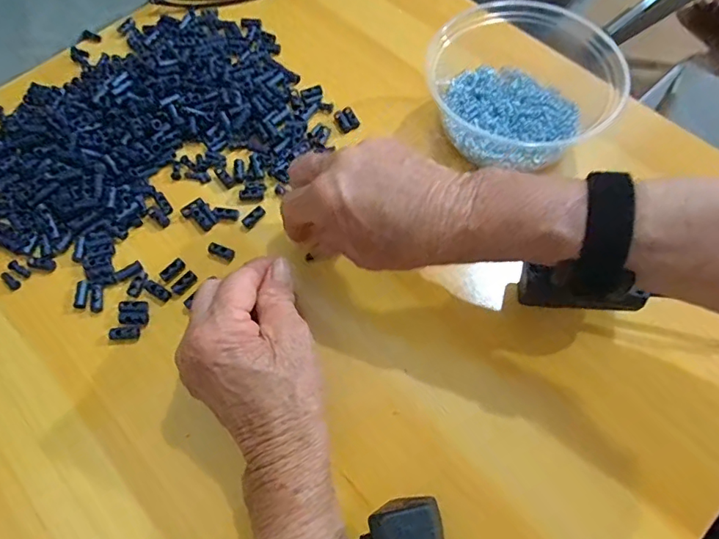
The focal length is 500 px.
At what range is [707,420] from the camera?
30.2cm

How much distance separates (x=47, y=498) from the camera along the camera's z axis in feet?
0.933

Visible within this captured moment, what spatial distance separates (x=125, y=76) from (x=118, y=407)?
27.9 centimetres

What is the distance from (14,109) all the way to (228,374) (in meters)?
0.337

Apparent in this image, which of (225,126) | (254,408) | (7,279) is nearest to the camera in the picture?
(254,408)

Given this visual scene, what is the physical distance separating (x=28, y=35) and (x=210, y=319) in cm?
35.8

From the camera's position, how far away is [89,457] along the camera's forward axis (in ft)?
0.969

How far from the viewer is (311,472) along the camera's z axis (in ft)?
0.811

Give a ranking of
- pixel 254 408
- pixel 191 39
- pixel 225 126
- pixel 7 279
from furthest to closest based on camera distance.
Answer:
1. pixel 191 39
2. pixel 225 126
3. pixel 7 279
4. pixel 254 408

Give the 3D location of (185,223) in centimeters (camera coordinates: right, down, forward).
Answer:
(-12.9, -3.4, 36.9)

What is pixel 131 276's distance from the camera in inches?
13.69

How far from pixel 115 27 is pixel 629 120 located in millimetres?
456

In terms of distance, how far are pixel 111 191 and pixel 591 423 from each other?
36.5 cm

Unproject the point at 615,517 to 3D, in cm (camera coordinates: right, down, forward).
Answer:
(14.4, 14.0, 27.8)

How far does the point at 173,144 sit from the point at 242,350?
215 millimetres

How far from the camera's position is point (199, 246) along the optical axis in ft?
1.181

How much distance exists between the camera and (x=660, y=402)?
0.308 meters

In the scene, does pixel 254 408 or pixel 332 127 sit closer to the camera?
pixel 254 408

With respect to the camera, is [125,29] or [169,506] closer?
[169,506]

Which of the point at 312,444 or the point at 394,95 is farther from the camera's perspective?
the point at 394,95

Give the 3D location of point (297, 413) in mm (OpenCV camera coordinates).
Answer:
(-32, 74, 253)

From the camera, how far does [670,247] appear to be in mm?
230

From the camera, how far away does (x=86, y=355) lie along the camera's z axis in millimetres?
324
